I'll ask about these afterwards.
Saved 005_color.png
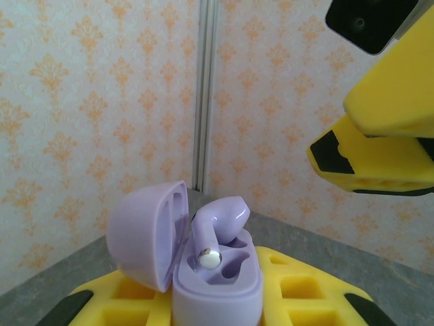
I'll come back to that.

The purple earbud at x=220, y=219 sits 0.08 m from the camera.
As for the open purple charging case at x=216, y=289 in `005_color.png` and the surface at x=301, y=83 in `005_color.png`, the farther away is the surface at x=301, y=83 in `005_color.png`.
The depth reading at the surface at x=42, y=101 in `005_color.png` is 0.42 m.
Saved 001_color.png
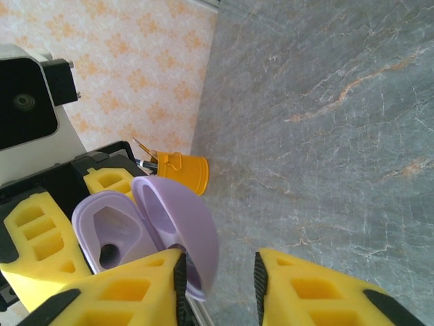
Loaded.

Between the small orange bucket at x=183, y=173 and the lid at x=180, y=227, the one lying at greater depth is the small orange bucket.
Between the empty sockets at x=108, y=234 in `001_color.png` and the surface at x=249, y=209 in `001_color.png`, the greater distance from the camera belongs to the surface at x=249, y=209 in `001_color.png`.
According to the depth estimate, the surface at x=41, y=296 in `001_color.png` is 0.09 m from the camera.
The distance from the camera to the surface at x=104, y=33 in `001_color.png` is 0.64 m.
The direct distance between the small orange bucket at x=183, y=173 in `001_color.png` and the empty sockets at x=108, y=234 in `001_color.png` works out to 0.48 m.
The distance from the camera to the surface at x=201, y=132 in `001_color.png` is 0.66 m.
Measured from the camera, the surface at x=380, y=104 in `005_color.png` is 0.08 m away.
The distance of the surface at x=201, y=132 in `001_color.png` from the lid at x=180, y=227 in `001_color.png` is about 0.59 m.
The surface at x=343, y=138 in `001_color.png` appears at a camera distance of 0.29 m.
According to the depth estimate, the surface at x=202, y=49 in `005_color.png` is 0.72 m from the camera.
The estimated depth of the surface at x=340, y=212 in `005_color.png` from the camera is 0.67 m.
